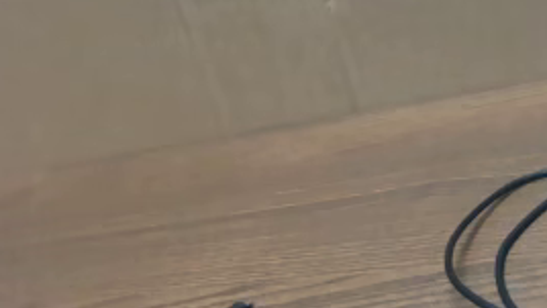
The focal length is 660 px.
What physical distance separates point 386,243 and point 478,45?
24.5cm

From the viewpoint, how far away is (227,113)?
2.302 feet

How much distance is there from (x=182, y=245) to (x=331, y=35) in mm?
245

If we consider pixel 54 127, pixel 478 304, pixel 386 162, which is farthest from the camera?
pixel 54 127

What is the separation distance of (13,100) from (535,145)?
1.883 feet

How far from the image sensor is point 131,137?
29.57 inches

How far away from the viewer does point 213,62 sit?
0.68m

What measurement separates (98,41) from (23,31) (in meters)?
0.09

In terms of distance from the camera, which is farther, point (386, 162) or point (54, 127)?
point (54, 127)

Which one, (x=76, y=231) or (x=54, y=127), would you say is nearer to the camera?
(x=76, y=231)

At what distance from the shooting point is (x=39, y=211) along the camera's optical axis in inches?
27.28

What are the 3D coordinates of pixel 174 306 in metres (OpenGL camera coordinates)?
(-0.066, -0.104, -0.458)

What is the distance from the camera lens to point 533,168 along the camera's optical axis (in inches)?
18.26

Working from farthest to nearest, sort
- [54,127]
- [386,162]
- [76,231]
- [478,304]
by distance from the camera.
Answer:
[54,127], [76,231], [386,162], [478,304]

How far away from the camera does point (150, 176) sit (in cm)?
67.7

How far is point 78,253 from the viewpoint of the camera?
1.901 feet

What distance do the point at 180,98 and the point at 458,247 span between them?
0.39 metres

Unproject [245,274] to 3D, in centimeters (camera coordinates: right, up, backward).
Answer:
(-1.8, -8.4, -46.5)

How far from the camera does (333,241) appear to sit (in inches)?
18.34

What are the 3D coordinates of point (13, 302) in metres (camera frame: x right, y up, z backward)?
(-0.204, -0.118, -0.539)

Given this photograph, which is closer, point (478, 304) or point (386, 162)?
point (478, 304)

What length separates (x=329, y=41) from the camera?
63.3cm

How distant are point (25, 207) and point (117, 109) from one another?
0.457ft
